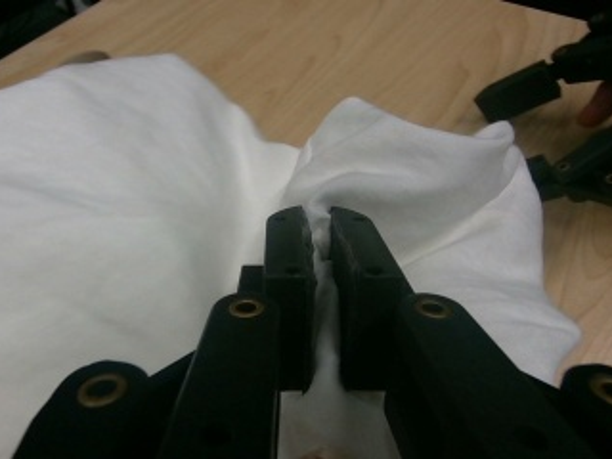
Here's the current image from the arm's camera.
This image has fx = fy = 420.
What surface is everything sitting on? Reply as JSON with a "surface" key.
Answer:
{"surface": "light wood-grain tabletop"}
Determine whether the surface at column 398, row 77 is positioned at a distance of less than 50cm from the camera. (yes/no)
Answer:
yes
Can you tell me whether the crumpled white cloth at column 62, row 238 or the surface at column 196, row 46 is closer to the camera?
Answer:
crumpled white cloth at column 62, row 238
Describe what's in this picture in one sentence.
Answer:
A black robot gripper is closed on a crumpled white cloth on a wood-grain table, with another black gripper at the right edge.
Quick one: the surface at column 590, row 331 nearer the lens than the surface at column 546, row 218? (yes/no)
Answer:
yes
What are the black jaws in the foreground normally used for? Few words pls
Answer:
gripping and holding objects
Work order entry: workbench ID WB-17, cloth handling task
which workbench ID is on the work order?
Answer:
The workbench ID is WB-17.
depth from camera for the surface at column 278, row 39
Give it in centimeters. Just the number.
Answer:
34.2
